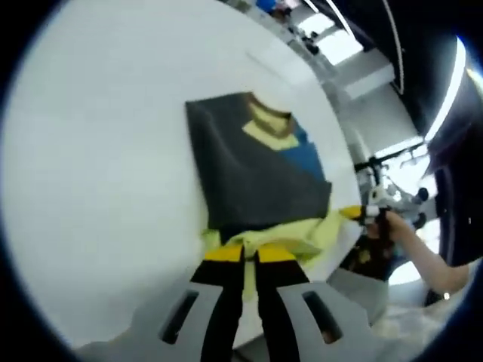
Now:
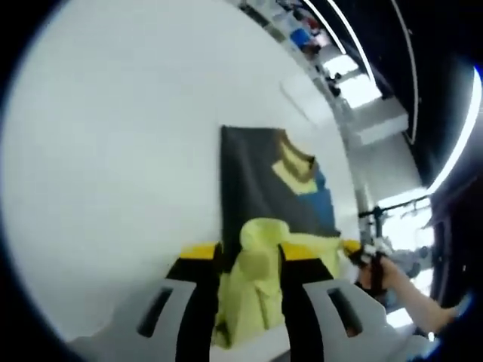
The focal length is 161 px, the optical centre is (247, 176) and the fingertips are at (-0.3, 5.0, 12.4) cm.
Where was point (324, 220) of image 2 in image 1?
[313, 174]
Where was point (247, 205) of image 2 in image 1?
[224, 174]
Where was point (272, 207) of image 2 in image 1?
[252, 170]
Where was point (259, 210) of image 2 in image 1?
[239, 176]
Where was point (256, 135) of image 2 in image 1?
[222, 102]
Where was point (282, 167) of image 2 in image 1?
[254, 126]
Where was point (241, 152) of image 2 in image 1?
[209, 123]
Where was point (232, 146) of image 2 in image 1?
[198, 119]
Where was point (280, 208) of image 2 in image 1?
[262, 170]
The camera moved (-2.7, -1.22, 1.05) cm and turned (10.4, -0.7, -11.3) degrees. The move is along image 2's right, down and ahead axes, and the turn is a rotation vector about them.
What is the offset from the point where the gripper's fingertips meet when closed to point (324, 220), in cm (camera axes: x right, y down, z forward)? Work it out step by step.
In image 1: (313, 174)
Lens distortion: too large to triangulate
Estimated depth ≈ 29.9 cm
Right of the camera ≈ 16.1 cm
Down from the camera ≈ 9.2 cm
From the fingertips = (right, down, depth) - fingertips = (16.1, 9.2, 29.9) - (-0.3, 5.0, 12.4) = (16.4, 4.2, 17.5) cm
Would the fingertips close on that exact spot? no
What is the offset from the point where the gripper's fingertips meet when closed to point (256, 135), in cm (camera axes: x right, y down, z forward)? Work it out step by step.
In image 1: (222, 102)
Lens distortion: small
Without the rotation = (222, 102) rotated by (-10.4, 0.7, 11.3) degrees = (237, 132)
Parallax in x = 237 - 256 = -19 px
Pixels from centre = 237 - 247 = -10 px
Depth = (focal length * move right - pixels from centre * move ahead) / parallax = (161 * (-2.7) - (-10) * 1.05) / (-19) = (-434.7 - (-10.5)) / (-19) = -424.2 / (-19) = 22.3 cm
Right of the camera ≈ 1.2 cm
Down from the camera ≈ -5.9 cm
From the fingertips = (right, down, depth) - fingertips = (1.2, -5.9, 22.3) - (-0.3, 5.0, 12.4) = (1.5, -10.9, 9.9) cm
Would the fingertips close on that exact spot? no
